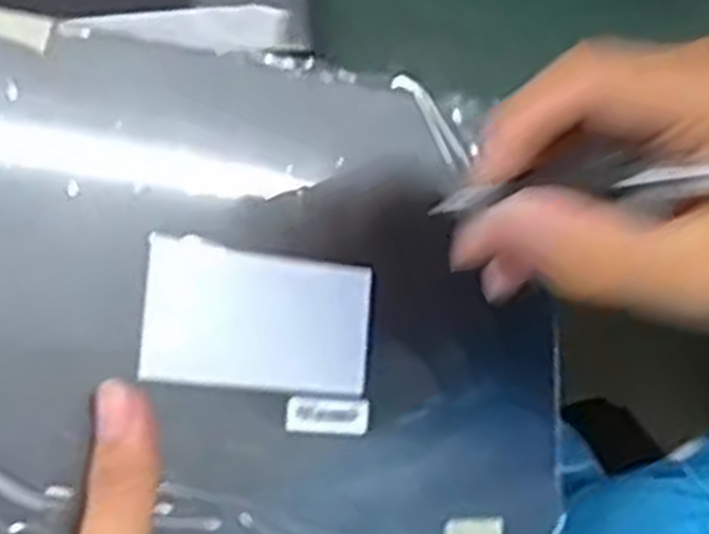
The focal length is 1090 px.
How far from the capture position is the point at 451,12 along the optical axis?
0.490m

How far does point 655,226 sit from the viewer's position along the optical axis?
0.298 meters

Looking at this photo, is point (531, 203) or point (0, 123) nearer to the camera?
point (531, 203)

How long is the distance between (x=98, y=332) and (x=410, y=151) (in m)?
0.135

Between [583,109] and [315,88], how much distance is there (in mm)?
137

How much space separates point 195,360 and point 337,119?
0.148 metres

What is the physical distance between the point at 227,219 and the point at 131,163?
37 millimetres

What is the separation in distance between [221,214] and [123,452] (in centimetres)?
8.5

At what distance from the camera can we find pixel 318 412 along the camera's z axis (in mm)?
380

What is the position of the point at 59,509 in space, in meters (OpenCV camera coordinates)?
(-0.089, 0.072, 0.338)

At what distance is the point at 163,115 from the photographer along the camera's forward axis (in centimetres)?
36.7

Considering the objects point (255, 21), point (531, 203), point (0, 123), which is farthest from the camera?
point (255, 21)

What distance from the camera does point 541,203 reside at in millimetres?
305

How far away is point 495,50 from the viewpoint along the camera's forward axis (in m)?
0.496

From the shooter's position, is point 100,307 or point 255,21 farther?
point 255,21

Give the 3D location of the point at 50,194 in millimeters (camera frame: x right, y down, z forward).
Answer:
(-95, -23, 342)

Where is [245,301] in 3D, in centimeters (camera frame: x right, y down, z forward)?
(-4.9, 1.5, 50.0)

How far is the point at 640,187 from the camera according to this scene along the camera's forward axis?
11.61 inches

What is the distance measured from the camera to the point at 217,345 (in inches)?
19.50

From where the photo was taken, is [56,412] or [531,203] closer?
[531,203]

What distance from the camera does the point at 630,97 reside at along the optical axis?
28.7 cm

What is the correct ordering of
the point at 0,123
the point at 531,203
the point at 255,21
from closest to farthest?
1. the point at 531,203
2. the point at 0,123
3. the point at 255,21

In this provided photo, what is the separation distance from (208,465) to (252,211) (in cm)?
8.5
